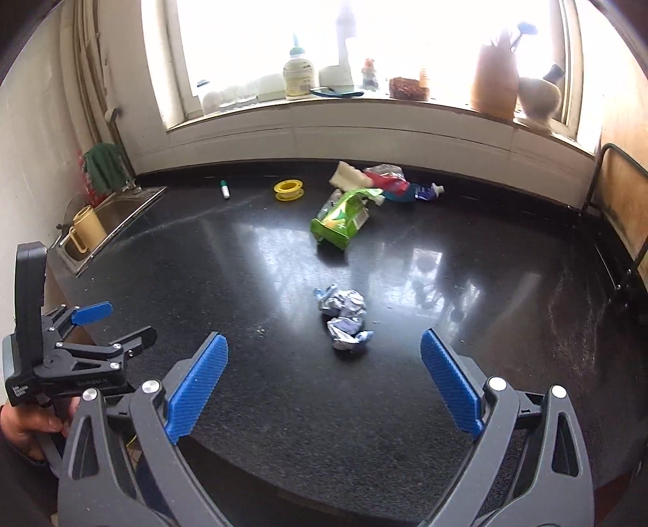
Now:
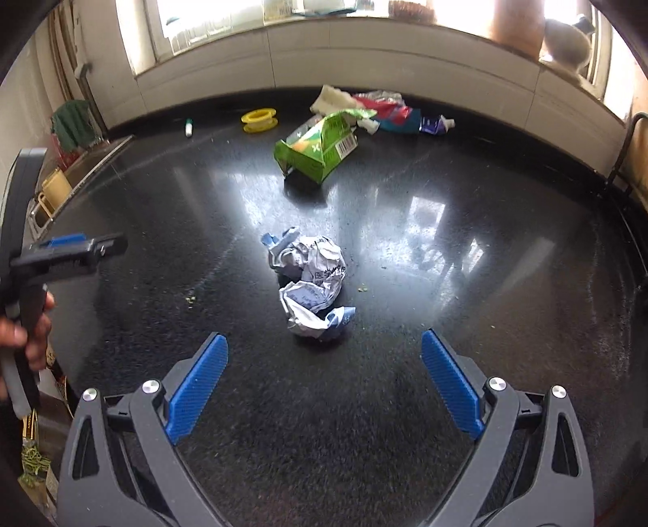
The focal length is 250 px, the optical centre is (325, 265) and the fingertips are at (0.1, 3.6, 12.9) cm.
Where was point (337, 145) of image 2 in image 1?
[354, 219]
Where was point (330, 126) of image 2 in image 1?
[349, 205]
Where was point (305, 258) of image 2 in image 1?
[343, 303]
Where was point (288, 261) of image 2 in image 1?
[331, 305]
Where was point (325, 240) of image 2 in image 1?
[353, 293]
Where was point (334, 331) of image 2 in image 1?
[360, 347]
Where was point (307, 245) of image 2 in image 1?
[344, 296]
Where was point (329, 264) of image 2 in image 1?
[356, 306]
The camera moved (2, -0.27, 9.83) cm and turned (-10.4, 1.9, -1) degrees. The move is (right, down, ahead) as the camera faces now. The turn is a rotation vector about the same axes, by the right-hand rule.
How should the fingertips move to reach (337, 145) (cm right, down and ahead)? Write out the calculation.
In image 1: (354, 219)
Lens distortion: too large to triangulate
Depth ≈ 24.9 cm
Right of the camera ≈ 1.3 cm
Down from the camera ≈ -13.0 cm
From the fingertips = (right, down, depth) - fingertips = (1.3, -13.0, 24.9) - (0.1, 3.6, 12.9) = (1.2, -16.6, 12.0) cm
Between the fingers? no
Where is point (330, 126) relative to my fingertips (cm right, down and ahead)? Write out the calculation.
In image 1: (349, 205)
Lens distortion: too large to triangulate
Depth ≈ 23.4 cm
Right of the camera ≈ 0.6 cm
Down from the camera ≈ -14.7 cm
From the fingertips = (right, down, depth) - fingertips = (0.6, -14.7, 23.4) - (0.1, 3.6, 12.9) = (0.5, -18.3, 10.5) cm
Between the fingers? no
